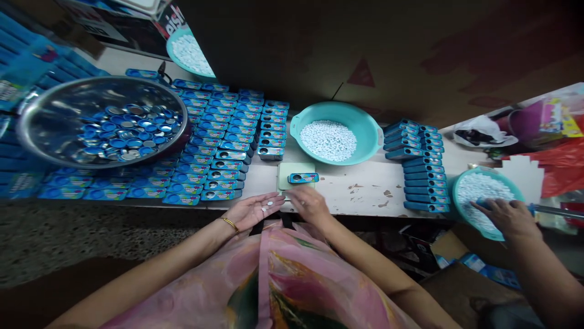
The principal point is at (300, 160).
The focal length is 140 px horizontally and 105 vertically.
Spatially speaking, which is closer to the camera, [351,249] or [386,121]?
[351,249]

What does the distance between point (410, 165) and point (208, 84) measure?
2.828ft

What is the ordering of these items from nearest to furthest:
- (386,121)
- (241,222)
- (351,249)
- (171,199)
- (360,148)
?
(351,249) < (241,222) < (171,199) < (360,148) < (386,121)

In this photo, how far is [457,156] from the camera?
2.442 feet

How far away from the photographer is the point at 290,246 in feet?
0.640

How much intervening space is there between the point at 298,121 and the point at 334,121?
21.2 cm

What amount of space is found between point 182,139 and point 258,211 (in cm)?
34.4

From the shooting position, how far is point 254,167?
53.8 centimetres

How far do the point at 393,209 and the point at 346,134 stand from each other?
449 mm

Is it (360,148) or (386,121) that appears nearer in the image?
(360,148)

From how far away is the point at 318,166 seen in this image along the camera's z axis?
55.9 centimetres

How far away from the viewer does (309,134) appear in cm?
58.0

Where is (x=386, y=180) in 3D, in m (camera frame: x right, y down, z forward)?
(0.363, 0.110, 0.612)

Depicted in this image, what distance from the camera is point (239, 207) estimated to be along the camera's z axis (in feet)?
0.980

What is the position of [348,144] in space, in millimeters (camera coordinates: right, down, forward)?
(194, -91, 602)

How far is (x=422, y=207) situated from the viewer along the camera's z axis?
0.520 m

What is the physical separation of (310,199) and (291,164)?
0.246 meters

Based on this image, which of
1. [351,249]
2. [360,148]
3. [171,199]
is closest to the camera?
[351,249]

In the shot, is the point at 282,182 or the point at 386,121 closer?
the point at 282,182

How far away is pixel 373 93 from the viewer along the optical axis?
0.477m

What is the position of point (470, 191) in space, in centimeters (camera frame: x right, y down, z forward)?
(62.3, 15.0, 53.2)

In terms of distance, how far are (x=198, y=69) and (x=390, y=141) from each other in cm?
79.0

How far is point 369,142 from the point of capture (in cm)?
54.3
